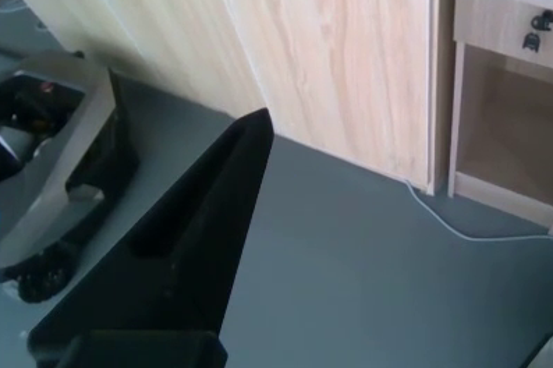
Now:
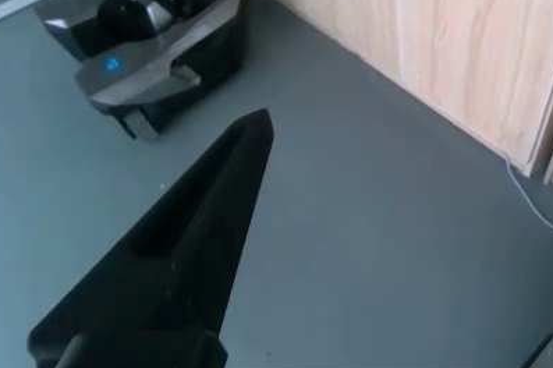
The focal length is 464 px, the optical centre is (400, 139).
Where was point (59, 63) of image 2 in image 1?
out of view
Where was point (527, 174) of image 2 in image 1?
[431, 193]
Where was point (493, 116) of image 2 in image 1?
[381, 147]
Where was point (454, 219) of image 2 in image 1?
[371, 262]
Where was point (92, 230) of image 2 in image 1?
out of view
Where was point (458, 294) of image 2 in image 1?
[394, 342]
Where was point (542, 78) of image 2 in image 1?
[416, 104]
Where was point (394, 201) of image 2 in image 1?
[304, 262]
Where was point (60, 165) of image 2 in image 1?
out of view
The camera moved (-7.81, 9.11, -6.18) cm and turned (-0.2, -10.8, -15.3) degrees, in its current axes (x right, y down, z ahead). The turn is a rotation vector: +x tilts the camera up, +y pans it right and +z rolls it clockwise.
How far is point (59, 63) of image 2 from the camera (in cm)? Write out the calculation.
Same point in image 1: out of view, so can't triangulate
Depth by eye ≈ 154.3 cm
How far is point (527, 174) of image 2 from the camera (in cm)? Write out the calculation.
Same point in image 1: (431, 193)
Lens distortion: small
With the camera's turn undone = (431, 193) rotated by (0.2, 10.8, 15.3) degrees = (504, 211)
Shift in y = 211 - 174 = 37 px
Pixels from centre = 211 - 139 = 72 px
Depth = (focal length × move down - pixels from centre × move ahead) / shift = (464 × 9.11 - 72 × (-6.18)) / 37 = (4227.04 - (-444.96)) / 37 = 4672 / 37 = 126.3 cm
